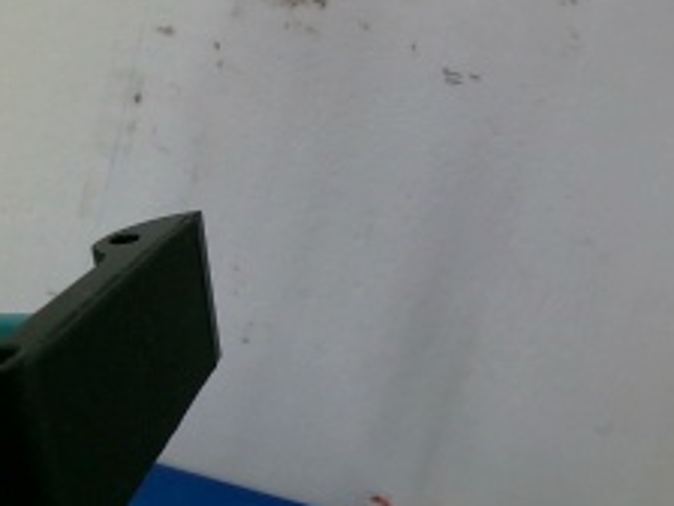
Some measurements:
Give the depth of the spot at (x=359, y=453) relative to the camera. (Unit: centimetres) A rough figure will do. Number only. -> 29
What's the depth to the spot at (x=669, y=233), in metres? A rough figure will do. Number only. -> 0.26
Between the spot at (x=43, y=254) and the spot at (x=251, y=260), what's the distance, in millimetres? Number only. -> 93
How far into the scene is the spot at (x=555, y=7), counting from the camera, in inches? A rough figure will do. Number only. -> 10
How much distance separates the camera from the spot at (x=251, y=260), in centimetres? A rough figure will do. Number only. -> 29
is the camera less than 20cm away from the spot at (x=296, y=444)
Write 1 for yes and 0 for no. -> 0
